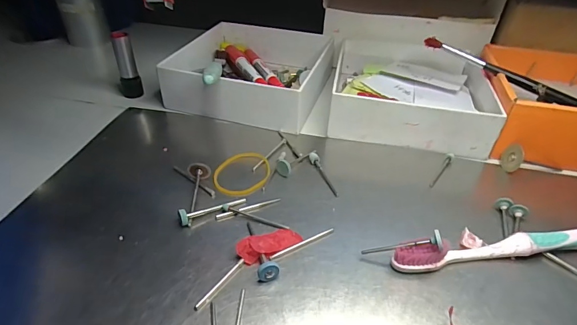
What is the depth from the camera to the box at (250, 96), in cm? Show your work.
Edges: (160, 61), (321, 91)
Real size parallel to the image plane: about 16.4 cm
Size in the image = sqrt((321 - 160)^2 + (91 - 61)^2) = 164 px
Focal length: about 370 px
Depth = focal length * real size / size in the image = 370 * 16.4 / 164 = 37.0 cm
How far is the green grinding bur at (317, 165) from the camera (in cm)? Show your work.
Edges: (312, 151), (334, 196)
Real size parallel to the image plane: about 3.6 cm
Size in the image = sqrt((334 - 312)^2 + (196 - 151)^2) = 50 px
Depth = focal length * real size / size in the image = 370 * 3.6 / 50 = 26.6 cm
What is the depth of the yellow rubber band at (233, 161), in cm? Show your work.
Edges: (212, 174), (270, 174)
Real size parallel to the image plane: about 4.2 cm
Size in the image = 270 - 212 = 58 px
Depth = focal length * real size / size in the image = 370 * 4.2 / 58 = 26.8 cm
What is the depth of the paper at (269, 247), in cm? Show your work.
Edges: (239, 257), (293, 231)
Real size parallel to the image plane: about 3.5 cm
Size in the image = sqrt((293 - 239)^2 + (257 - 231)^2) = 60 px
Depth = focal length * real size / size in the image = 370 * 3.5 / 60 = 21.6 cm
